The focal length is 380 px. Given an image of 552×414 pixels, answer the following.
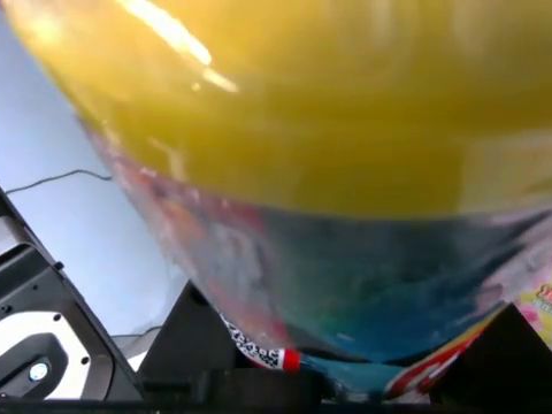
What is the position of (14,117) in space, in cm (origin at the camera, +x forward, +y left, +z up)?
(161.4, 107.5, 36.8)

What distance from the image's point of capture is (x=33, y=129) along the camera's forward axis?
1583mm

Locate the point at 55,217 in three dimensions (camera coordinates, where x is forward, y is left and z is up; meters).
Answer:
(1.405, 0.791, -0.039)

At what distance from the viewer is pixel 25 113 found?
162.0 cm

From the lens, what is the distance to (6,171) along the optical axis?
1.50 m

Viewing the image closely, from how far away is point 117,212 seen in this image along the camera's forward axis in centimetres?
140.3

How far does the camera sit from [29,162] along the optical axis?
4.972ft

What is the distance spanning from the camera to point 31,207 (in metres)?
1.43

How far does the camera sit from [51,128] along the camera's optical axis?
5.185ft

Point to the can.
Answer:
(368, 230)

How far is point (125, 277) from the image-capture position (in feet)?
4.24
